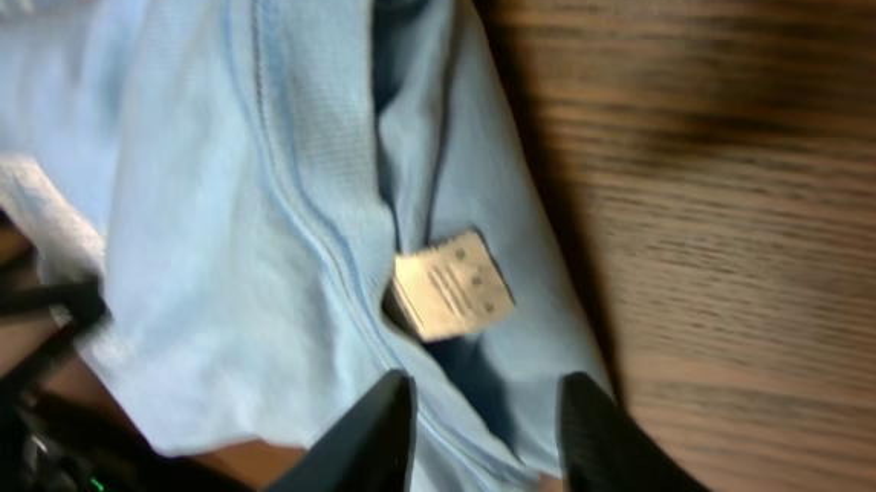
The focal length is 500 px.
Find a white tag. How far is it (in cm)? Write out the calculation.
Location: (450, 286)
Edge pixels: (401, 305), (497, 272)
Size in pixels = √((497 - 401)² + (305 - 272)²) = 102 px
Actual size ≈ 2.8 cm
Depth = focal length × actual size / size in pixels = 500 × 2.8 / 102 = 13.7 cm
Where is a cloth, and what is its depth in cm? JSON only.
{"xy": [260, 133], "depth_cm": 11.8}
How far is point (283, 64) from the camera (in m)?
0.110
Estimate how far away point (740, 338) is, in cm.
13.0
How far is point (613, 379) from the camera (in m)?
0.155
